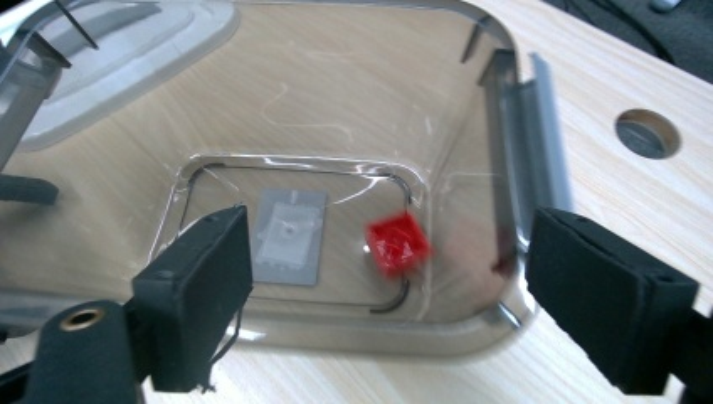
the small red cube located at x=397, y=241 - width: 36 mm
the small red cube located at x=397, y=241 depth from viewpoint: 243 mm
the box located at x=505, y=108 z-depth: 149 mm
